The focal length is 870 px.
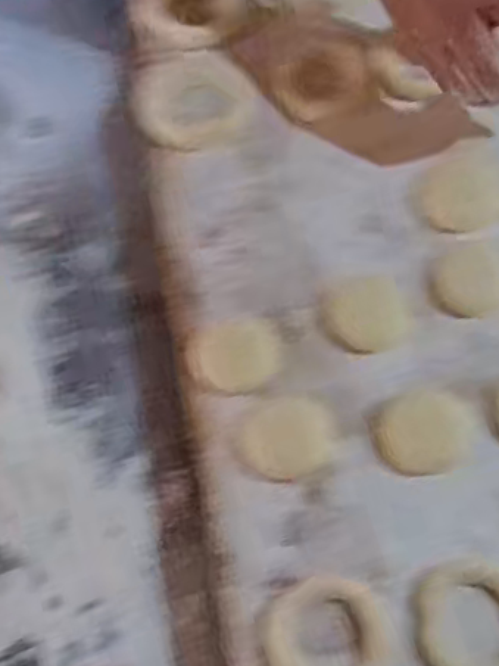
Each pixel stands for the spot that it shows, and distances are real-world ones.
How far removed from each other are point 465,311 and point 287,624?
0.210 m

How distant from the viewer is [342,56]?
0.587 metres

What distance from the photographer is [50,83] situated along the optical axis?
641 millimetres

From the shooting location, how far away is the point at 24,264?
0.593 m

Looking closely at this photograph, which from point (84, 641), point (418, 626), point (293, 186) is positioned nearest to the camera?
point (418, 626)

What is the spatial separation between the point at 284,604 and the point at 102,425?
16.6cm

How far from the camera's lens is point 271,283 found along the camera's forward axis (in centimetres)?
53.7

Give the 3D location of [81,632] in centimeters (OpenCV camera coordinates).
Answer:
(-9.6, 17.2, 51.1)

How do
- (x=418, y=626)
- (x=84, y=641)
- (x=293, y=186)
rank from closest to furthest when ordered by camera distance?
(x=418, y=626), (x=84, y=641), (x=293, y=186)

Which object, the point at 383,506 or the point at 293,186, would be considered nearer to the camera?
the point at 383,506

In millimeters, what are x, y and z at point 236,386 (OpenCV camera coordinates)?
(-7, 32, 516)

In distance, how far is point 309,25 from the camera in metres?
0.598

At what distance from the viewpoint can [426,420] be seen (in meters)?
0.499

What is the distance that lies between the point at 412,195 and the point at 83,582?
313mm

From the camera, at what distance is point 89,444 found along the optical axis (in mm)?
550

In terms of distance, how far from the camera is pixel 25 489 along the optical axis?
0.541 m

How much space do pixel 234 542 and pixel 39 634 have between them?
0.421 feet

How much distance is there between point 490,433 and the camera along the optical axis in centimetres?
50.0

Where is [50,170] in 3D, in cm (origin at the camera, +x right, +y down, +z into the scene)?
(-13.7, -11.4, 62.0)

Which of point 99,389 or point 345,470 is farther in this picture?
point 99,389

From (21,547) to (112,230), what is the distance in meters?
0.212

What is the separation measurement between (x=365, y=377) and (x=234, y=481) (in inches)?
3.80

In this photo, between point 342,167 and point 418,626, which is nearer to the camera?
point 418,626
